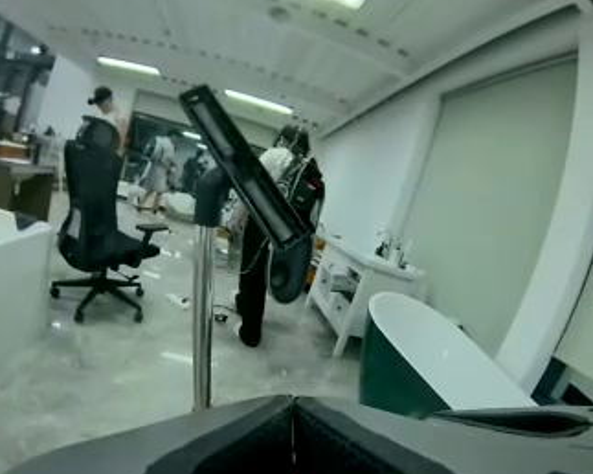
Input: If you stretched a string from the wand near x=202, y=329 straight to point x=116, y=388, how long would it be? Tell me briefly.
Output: 1.04 m or so.
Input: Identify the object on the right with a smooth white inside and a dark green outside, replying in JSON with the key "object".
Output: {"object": "bathtub"}
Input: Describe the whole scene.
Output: This is a bright indoor space with a glossy pale floor, white walls and strip lights on the ceiling. Several people stand further back, among furniture that includes an office chair. A shiny metal pole topped with a long black head stands upright in the foreground.
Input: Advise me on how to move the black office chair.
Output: Hold it by the backrest and roll it slowly on its casters, keeping clear of the people and things on the floor.
